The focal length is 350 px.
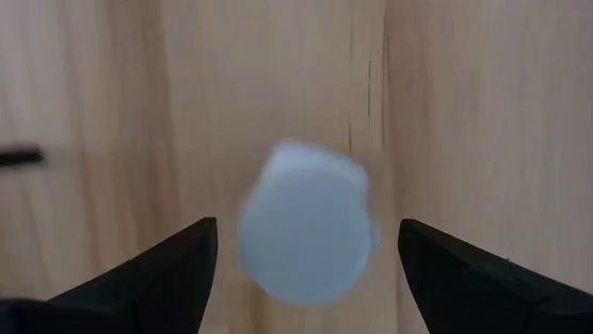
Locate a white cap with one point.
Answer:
[308,238]

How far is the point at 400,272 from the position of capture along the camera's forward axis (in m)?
0.187

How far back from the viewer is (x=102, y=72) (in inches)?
7.03

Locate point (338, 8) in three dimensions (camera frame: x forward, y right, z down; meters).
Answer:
(0.175, 0.021, -0.079)

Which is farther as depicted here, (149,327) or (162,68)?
(162,68)

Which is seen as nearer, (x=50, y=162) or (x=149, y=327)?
(x=149, y=327)

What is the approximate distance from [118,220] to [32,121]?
7.1 centimetres

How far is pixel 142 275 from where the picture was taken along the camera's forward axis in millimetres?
66

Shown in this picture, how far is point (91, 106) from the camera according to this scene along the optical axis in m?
0.180

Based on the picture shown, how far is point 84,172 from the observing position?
0.184 metres

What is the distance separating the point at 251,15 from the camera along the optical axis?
6.91 inches

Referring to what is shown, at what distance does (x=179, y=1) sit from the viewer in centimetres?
17.5

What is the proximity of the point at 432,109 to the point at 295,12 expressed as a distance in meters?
0.085

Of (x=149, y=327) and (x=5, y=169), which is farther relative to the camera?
(x=5, y=169)

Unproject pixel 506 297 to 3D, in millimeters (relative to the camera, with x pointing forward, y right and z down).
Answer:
(65, 39, 25)

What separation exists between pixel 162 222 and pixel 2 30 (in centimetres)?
13.2

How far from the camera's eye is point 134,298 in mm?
57

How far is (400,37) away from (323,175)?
0.111m
